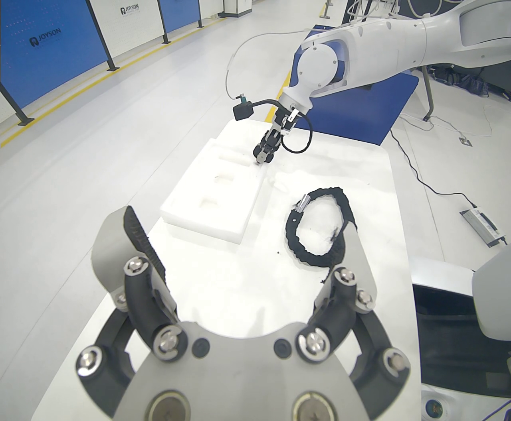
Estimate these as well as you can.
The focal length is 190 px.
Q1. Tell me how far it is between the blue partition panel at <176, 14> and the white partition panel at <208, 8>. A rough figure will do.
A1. Straight line: 139 cm.

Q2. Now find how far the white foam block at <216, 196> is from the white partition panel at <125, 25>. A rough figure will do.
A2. Estimated: 392 cm.

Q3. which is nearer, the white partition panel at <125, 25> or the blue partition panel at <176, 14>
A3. The white partition panel, I think.

